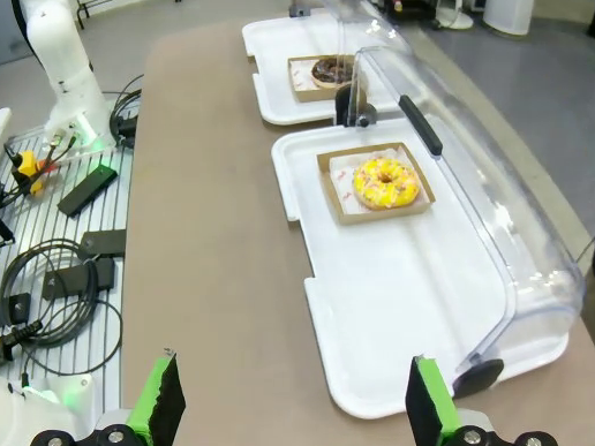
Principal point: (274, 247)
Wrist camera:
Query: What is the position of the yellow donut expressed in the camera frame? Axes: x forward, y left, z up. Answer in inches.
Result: (22.6, -6.3, 3.6)
